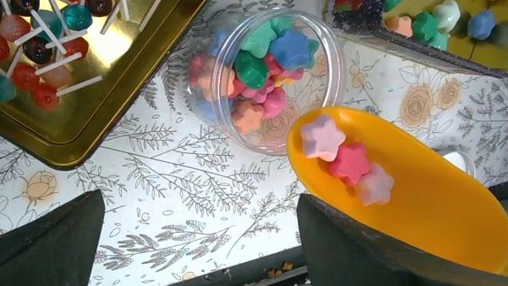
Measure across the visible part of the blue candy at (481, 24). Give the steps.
Real size ≈ 2.5 cm
Edges: (474, 38), (489, 10)
Apparent size = √((489 − 474)² + (38 − 10)²) = 32 px
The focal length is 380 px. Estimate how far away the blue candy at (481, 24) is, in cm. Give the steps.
Depth = focal length × real size / apparent size = 380 × 2.5 / 32 = 29.7 cm
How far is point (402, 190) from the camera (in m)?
0.207
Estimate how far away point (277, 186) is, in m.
0.308
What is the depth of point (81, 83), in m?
0.206
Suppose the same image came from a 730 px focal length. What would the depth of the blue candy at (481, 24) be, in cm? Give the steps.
Depth = focal length × real size / apparent size = 730 × 2.5 / 32 = 57.0 cm
